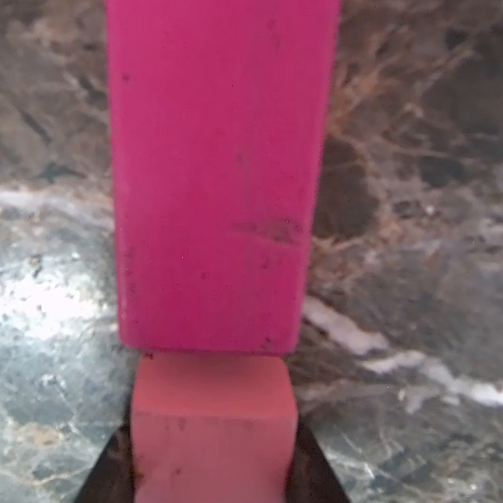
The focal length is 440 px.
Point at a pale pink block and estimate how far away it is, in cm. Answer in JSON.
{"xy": [213, 405], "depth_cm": 7.7}
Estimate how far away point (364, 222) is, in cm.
7.9
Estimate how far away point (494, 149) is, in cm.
7.4
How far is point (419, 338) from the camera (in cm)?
8.7
